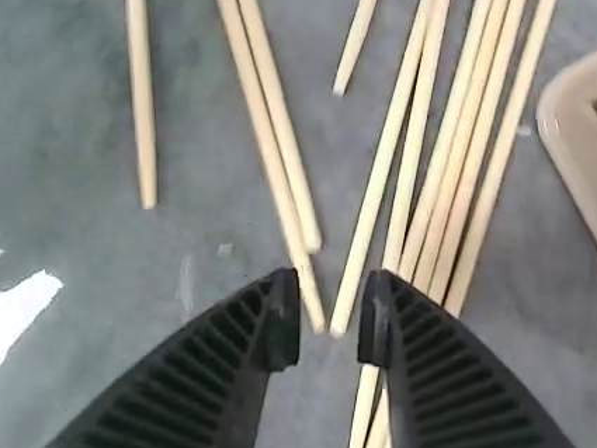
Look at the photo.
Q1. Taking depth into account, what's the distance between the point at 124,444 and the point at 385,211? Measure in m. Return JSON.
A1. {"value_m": 0.144}

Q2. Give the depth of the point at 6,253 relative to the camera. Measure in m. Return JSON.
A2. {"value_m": 0.213}

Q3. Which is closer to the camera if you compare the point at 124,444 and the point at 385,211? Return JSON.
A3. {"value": "point at 124,444"}

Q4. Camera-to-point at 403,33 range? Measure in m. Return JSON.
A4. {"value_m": 0.217}

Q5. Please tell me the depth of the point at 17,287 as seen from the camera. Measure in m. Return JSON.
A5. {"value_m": 0.213}

